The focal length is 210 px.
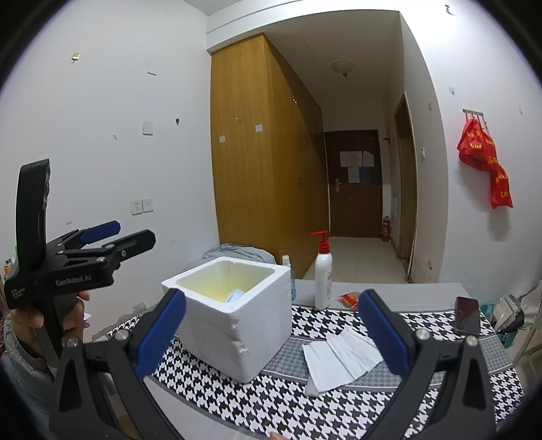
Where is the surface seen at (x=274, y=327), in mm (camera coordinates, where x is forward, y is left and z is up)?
(340, -6, -173)

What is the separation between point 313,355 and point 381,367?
132 millimetres

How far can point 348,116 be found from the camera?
3.354m

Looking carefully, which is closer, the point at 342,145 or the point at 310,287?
the point at 310,287

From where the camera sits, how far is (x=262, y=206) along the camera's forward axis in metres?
1.663

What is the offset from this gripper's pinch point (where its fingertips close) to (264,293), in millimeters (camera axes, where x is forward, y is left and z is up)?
(178, 12, -60)

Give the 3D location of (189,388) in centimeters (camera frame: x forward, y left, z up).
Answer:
(26.3, 14.2, -27.5)

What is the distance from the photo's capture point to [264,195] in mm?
1634

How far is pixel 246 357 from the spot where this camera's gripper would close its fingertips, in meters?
0.216

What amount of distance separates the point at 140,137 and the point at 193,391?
1401 millimetres

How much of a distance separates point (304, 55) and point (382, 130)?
2.223 metres

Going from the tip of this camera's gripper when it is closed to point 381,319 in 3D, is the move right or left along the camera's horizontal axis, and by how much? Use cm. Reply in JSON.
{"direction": "right", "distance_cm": 5.0}

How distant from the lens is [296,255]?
213.0 cm

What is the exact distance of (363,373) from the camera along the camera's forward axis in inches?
10.44

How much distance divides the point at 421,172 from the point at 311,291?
172.9cm

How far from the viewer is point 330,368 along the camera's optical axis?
0.293 meters

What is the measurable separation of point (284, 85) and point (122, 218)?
6.155 feet

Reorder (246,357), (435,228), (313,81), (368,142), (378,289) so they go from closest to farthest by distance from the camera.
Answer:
(246,357), (378,289), (435,228), (313,81), (368,142)

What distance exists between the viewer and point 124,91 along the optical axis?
33.77 inches

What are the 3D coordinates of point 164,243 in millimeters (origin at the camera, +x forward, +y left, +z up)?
(1321, 754, -90)

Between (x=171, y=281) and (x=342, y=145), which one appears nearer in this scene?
(x=171, y=281)

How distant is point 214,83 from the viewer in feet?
5.142

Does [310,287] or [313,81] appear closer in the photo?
[310,287]

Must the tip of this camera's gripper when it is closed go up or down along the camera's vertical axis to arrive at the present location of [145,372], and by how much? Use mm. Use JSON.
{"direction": "down", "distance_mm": 21}

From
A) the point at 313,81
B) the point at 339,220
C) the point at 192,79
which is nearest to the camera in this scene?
the point at 192,79

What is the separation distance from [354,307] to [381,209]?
3.604 m

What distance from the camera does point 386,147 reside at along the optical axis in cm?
319.2
